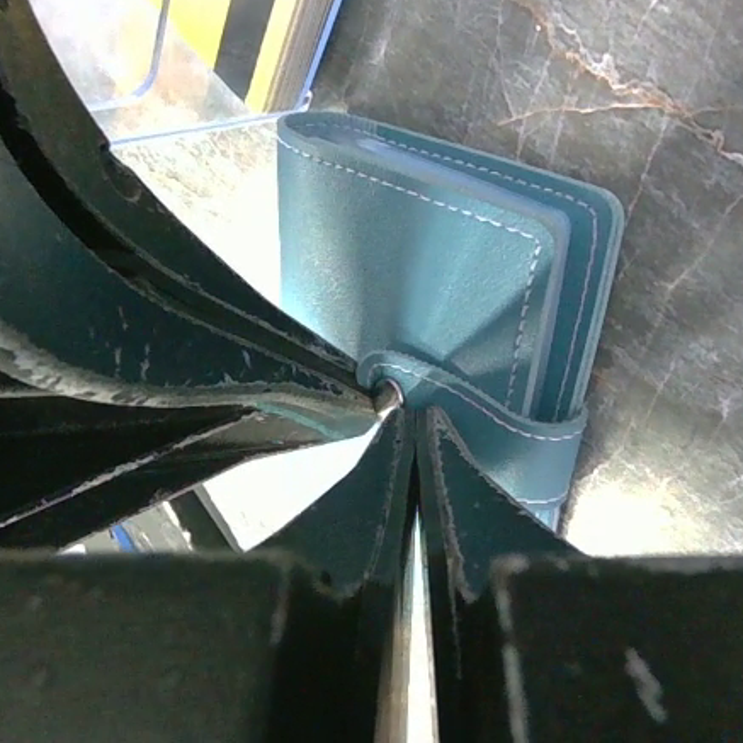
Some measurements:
**How much more must the gripper move forward for its fingers to be level with the card holder at pixel (451, 249)?
A. 31mm
B. 15mm**
B.

**how far is the card holder at pixel (451, 249) off the gripper centerline, left or right (mm)? Roughly is fine.**
right: 6mm

